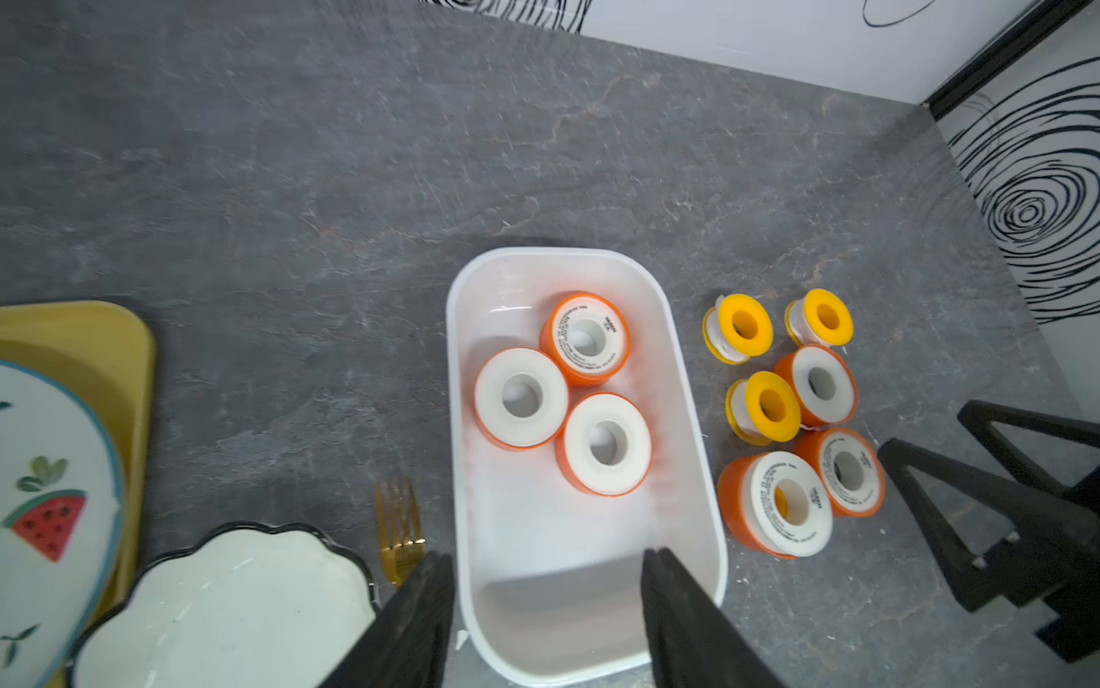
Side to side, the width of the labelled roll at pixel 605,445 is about 7.1 cm.
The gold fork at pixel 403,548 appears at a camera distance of 25.3 cm.
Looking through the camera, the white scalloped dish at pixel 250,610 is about 22.1 cm away.
